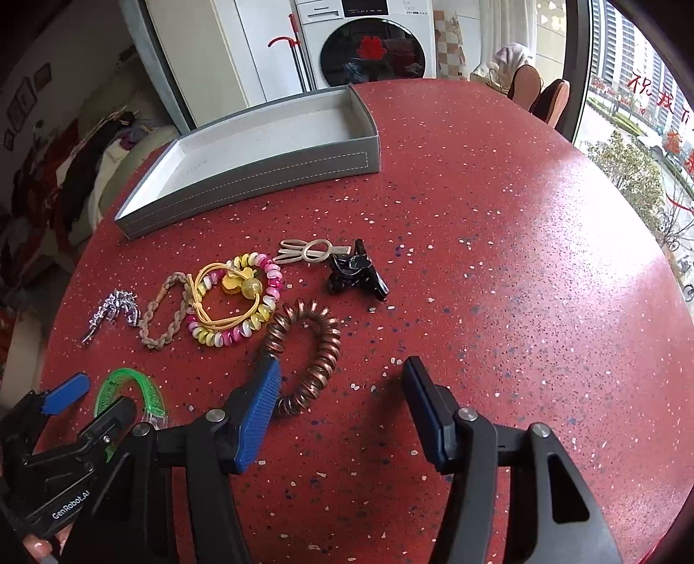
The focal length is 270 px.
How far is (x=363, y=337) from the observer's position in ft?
0.46

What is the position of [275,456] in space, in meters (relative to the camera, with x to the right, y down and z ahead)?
(-0.032, 0.079, 0.112)

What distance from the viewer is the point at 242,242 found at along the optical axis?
0.640 ft

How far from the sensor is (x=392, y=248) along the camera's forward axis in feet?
0.55

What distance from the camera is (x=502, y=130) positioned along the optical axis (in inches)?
9.63

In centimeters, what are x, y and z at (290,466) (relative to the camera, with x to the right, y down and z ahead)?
(-2.4, 8.3, 10.9)

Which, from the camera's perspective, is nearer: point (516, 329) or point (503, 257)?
point (516, 329)

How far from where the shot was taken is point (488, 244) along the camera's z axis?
158mm

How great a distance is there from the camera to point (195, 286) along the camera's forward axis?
0.16 meters

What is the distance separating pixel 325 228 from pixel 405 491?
17.0 centimetres

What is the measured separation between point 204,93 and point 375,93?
2.871ft

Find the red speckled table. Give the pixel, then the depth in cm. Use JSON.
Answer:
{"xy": [498, 269], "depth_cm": 14.6}

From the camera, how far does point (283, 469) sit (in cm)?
10.9

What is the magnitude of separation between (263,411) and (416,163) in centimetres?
23.0

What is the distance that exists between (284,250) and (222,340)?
0.07 metres

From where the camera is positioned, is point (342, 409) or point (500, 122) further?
point (500, 122)

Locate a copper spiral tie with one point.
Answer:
[312, 352]

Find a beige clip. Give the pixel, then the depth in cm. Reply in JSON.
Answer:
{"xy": [309, 250], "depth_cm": 17.2}

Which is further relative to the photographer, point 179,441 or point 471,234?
point 471,234

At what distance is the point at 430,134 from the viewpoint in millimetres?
247
